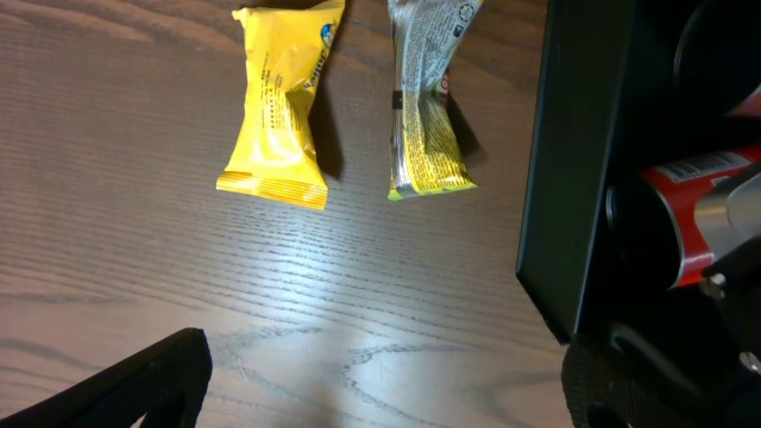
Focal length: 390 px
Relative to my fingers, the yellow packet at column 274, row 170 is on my left.
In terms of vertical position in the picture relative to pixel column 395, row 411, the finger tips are further up.
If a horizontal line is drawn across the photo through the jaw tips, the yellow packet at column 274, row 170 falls above it.
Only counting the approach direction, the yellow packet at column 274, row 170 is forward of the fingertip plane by 13.6 cm.
